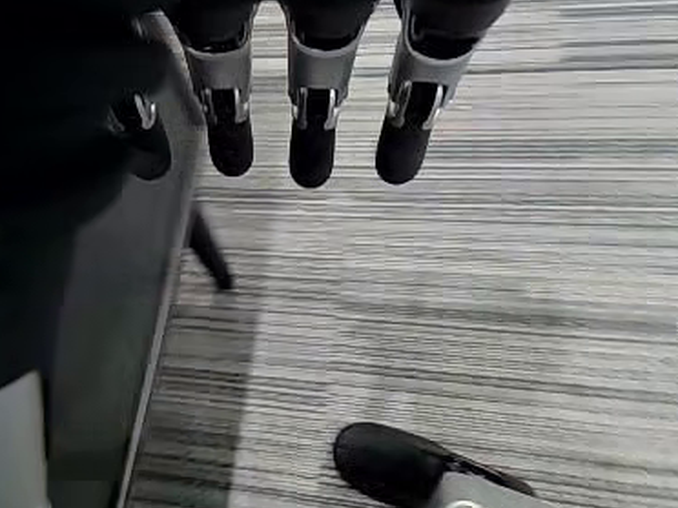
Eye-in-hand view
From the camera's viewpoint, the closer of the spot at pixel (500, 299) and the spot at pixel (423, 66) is the spot at pixel (423, 66).
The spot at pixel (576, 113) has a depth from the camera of 729 mm.
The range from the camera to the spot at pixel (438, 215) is 685 mm.
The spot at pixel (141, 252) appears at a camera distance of 358 mm.
